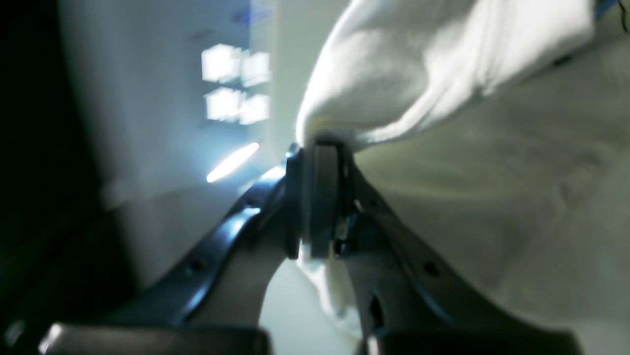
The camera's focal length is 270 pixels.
The camera sees pixel column 219, row 251 at a depth of 2.6 inches.
The vector from pixel column 219, row 251 to pixel column 332, row 198 has a length of 1.7 inches.
The camera sees pixel column 264, row 200 at a depth of 3.4 inches.
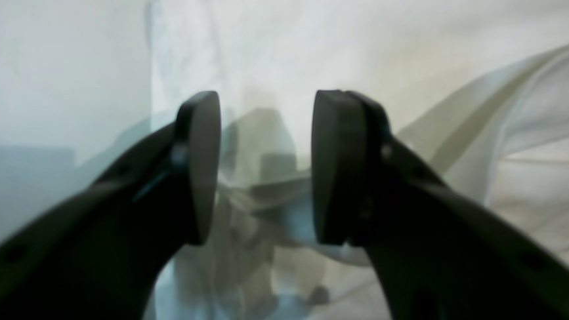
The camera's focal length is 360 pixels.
The camera sees pixel column 294, row 315 at a depth of 6.6 inches.
The vector from pixel column 115, row 113 to pixel column 14, row 176 has a length of 1.8 inches.
The camera sees pixel column 36, row 211 at a depth of 5.6 inches.
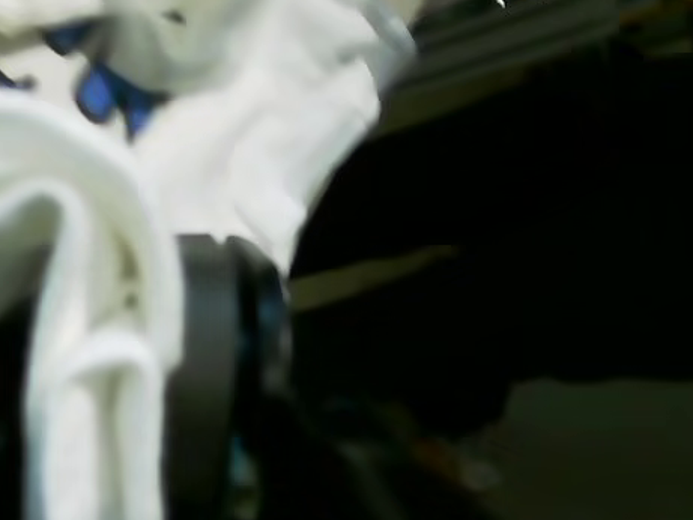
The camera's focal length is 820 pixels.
The camera sees pixel column 33, row 438 at a depth of 3.1 inches.
The vector from pixel column 164, row 308 to pixel column 164, row 9 has a length of 8.0 inches.
The camera sees pixel column 54, row 20 at a depth of 9.7 inches.
